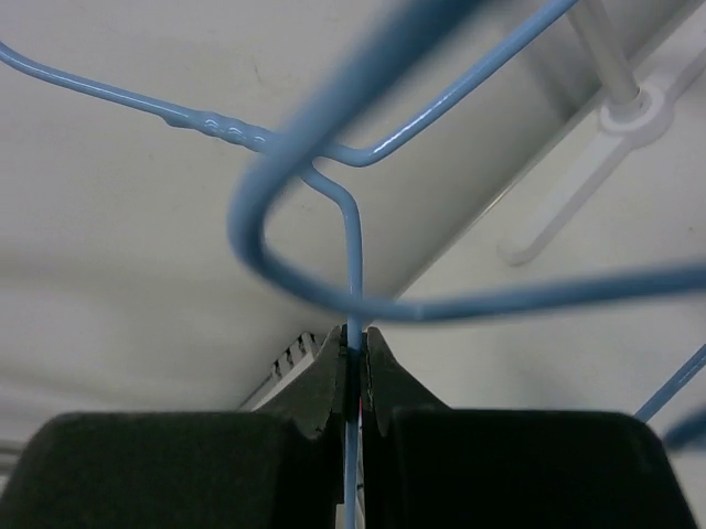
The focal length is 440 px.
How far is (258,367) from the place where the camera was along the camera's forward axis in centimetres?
70.8

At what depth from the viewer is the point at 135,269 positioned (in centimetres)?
53.8

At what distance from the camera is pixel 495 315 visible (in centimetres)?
43.4

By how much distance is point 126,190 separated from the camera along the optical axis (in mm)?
476

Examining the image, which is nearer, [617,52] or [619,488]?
[619,488]

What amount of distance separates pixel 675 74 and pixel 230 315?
1.920 ft

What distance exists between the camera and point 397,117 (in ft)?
1.71

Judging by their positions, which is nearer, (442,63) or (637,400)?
(637,400)

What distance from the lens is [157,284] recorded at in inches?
22.07

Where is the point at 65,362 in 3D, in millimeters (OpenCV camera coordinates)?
(-408, 132, 597)

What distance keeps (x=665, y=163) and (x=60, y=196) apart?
0.60 meters

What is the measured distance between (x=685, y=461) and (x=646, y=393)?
4.9cm

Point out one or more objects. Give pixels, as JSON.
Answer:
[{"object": "hanger", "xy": [353, 248]}]

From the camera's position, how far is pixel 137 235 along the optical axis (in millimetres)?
511

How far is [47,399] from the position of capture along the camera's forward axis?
0.63 metres

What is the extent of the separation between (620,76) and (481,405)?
32.1 centimetres

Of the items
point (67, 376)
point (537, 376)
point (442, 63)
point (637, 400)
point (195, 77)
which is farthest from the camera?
point (67, 376)

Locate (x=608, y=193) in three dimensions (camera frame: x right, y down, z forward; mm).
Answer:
(241, -71, 415)
